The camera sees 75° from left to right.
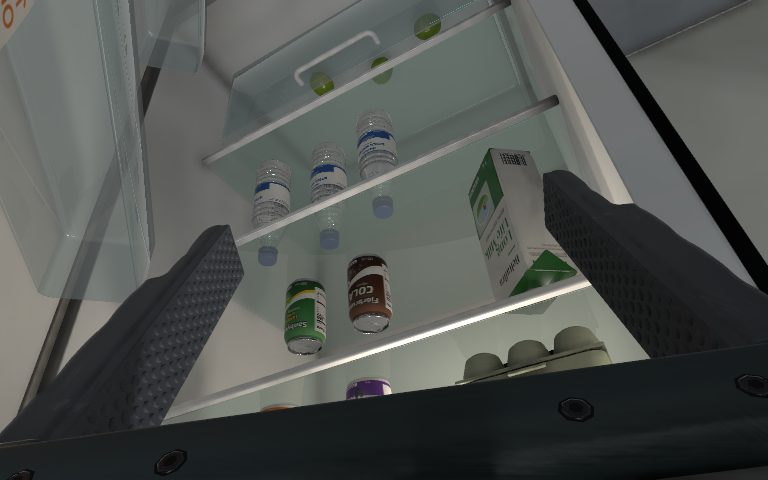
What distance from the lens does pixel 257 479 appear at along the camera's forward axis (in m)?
0.07

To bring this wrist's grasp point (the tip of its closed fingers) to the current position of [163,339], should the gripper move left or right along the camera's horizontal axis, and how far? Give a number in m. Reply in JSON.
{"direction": "left", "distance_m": 0.064}

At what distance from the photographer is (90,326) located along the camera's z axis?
0.61 metres

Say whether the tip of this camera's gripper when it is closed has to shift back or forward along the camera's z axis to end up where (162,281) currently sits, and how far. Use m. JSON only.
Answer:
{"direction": "back", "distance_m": 0.046}

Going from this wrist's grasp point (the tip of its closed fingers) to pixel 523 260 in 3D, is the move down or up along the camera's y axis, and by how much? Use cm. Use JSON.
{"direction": "down", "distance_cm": 2.8}

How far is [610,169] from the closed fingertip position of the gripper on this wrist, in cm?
24.8

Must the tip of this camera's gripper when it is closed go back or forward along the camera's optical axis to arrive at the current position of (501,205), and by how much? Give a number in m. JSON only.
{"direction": "forward", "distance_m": 0.380}

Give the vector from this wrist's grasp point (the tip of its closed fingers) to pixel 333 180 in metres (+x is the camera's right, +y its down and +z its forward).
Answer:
(-0.088, -0.096, 0.645)

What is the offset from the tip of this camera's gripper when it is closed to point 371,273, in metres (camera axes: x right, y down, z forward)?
(-0.021, 0.057, 0.552)

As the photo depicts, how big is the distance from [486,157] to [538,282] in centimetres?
18.7

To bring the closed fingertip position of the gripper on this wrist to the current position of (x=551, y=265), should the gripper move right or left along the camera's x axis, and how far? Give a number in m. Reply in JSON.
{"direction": "right", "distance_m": 0.175}

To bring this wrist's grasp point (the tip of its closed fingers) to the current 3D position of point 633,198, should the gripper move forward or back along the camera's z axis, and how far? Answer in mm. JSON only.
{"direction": "forward", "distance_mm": 125}

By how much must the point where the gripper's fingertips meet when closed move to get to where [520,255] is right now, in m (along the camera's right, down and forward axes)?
(0.145, 0.023, 0.326)

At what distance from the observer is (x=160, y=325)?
0.14 meters

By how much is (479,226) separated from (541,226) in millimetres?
105

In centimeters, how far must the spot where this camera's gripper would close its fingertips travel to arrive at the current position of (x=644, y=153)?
23.3

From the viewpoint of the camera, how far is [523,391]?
0.07 meters

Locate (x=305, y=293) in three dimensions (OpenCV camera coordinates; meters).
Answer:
(-0.127, 0.086, 0.805)

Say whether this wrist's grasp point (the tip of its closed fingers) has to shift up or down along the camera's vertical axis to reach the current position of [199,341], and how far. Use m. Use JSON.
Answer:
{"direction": "down", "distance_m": 0.040}

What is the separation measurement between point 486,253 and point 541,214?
0.09 m
